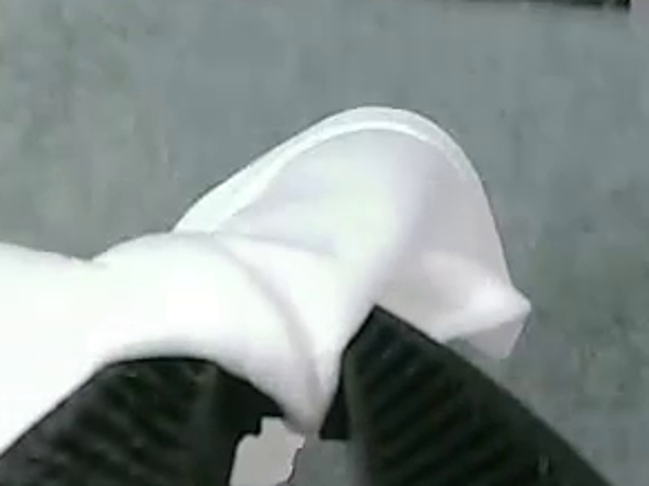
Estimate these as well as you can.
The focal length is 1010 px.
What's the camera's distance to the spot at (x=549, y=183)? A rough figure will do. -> about 417 millimetres
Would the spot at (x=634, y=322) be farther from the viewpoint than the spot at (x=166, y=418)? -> yes
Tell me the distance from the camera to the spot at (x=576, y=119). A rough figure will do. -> about 429 millimetres
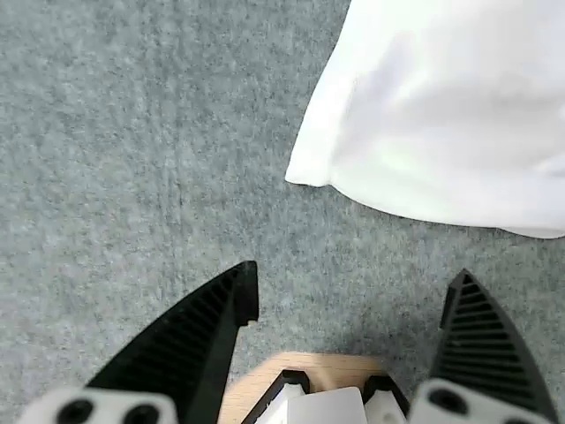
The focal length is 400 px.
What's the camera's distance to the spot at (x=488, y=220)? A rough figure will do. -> about 202 millimetres
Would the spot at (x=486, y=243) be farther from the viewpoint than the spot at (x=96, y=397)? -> yes
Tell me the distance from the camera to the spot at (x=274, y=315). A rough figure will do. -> about 233 millimetres
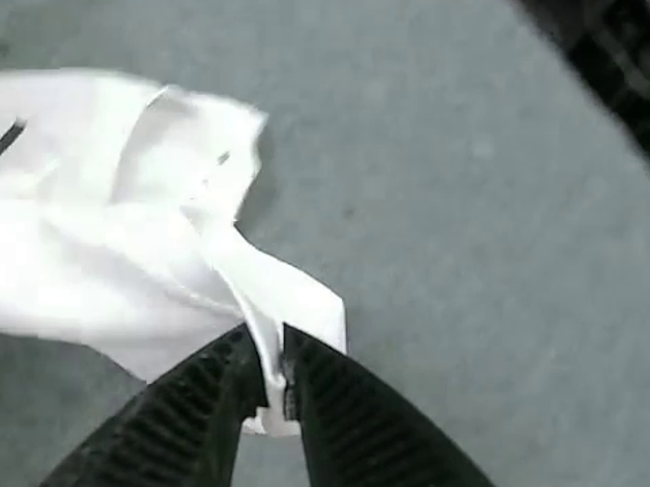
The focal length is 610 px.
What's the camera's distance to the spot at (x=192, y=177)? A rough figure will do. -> about 280 millimetres
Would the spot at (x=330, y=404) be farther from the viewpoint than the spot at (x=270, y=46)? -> no
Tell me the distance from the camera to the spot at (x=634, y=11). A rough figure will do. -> about 1085 millimetres
